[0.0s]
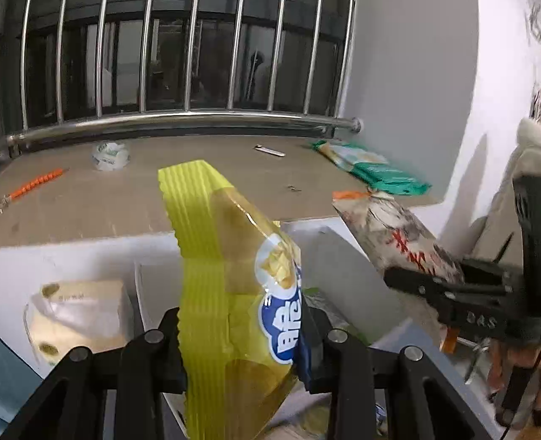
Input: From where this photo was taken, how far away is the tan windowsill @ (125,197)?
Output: 39.2 cm
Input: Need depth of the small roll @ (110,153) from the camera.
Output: 47.0 cm
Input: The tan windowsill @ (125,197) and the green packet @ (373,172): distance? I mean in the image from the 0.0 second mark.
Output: 55.3 cm
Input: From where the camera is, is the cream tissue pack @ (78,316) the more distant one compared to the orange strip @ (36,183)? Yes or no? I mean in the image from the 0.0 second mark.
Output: No
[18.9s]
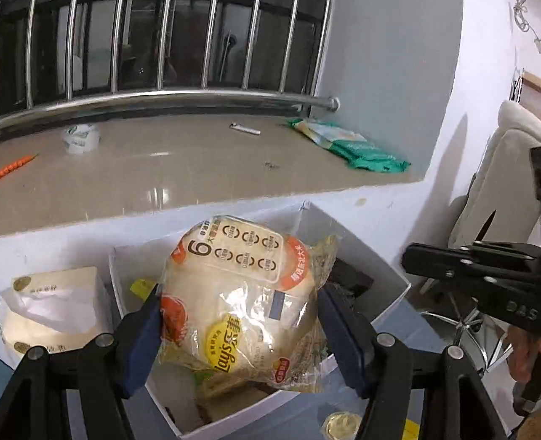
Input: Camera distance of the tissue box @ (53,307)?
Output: 18.3 cm
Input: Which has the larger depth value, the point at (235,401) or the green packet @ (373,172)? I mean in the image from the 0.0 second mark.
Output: The green packet @ (373,172)
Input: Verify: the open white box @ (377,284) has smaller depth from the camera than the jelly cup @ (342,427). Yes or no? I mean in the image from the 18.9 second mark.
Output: No
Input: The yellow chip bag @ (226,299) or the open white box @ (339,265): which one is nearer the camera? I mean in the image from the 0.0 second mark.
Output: The yellow chip bag
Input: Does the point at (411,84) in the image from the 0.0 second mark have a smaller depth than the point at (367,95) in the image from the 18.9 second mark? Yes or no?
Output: Yes
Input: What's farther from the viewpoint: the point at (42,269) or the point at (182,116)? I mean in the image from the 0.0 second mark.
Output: The point at (182,116)
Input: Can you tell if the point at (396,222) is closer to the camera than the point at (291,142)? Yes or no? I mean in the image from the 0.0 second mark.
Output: Yes
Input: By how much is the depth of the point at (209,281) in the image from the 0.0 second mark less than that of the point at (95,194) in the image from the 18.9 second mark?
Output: 23.5 cm
